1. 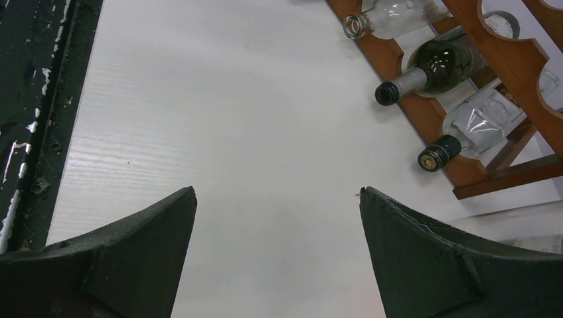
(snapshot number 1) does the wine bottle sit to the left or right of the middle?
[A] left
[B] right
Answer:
[B] right
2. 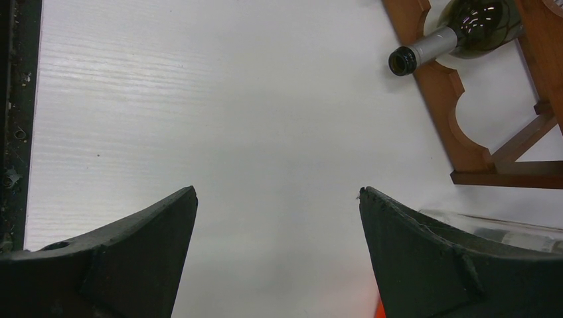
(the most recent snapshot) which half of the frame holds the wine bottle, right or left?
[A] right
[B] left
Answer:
[A] right
